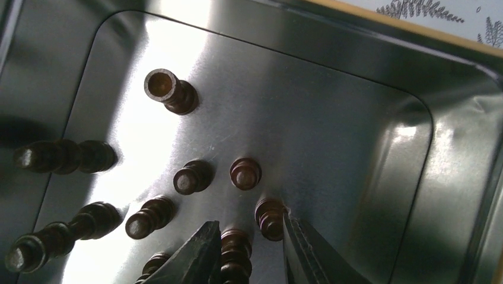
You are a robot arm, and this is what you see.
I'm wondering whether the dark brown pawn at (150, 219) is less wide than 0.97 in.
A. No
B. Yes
B. Yes

